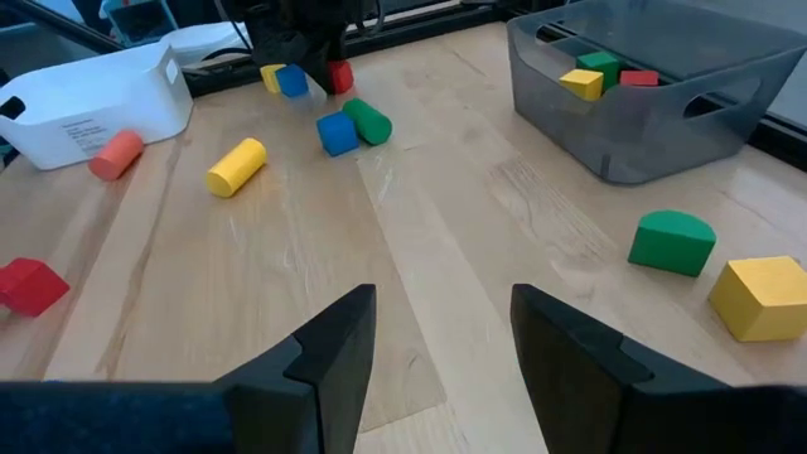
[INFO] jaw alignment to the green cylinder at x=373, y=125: 4 cm left / 1 cm up
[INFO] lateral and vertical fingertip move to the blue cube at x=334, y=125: 8 cm left / 1 cm up
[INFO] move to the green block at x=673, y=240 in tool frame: 14 cm right / 3 cm down / 12 cm forward
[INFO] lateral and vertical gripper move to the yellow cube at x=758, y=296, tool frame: 16 cm right / 4 cm down
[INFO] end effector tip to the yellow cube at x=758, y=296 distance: 18 cm
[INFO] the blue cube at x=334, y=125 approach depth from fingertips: 31 cm
